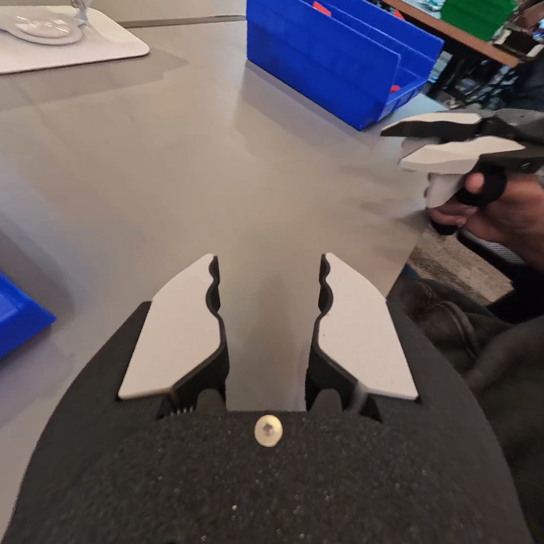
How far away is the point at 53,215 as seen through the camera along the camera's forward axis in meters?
0.193

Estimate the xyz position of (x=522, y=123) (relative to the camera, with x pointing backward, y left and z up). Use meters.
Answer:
(-0.203, -0.223, 0.132)

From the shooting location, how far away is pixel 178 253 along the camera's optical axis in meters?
0.201

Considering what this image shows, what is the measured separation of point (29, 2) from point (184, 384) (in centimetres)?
65.1

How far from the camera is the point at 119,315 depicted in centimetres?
16.6

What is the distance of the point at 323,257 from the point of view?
119mm

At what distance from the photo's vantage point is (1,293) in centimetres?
10.9

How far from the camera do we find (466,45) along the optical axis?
1162mm

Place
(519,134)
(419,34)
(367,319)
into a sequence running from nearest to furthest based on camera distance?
(367,319) → (519,134) → (419,34)

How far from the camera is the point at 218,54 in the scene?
41.4 centimetres

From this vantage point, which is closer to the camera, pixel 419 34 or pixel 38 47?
pixel 38 47

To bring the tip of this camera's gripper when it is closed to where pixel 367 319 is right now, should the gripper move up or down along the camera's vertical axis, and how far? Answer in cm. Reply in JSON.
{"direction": "down", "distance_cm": 2.7}

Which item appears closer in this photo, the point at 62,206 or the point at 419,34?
the point at 62,206

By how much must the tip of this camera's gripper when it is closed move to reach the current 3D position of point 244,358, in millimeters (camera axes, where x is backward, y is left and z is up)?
(-27, 19, -74)

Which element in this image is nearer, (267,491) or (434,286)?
(267,491)

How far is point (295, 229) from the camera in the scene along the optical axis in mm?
245

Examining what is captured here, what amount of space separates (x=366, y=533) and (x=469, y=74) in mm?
4611

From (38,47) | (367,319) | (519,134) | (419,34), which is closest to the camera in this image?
(367,319)

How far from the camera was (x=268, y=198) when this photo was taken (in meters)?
0.259

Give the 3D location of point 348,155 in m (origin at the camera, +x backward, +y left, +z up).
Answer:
(-0.341, -0.114, 0.174)

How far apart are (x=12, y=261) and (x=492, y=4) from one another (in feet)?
6.215

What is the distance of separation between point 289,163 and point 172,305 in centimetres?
27.0

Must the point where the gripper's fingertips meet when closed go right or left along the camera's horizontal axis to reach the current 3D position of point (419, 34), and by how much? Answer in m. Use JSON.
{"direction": "right", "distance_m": 0.263}

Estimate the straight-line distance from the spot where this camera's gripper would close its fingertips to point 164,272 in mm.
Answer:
100

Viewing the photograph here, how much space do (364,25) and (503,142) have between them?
0.440m

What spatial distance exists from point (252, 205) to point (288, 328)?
13.8 centimetres

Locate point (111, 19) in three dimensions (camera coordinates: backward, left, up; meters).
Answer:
(-0.381, 0.268, 0.421)
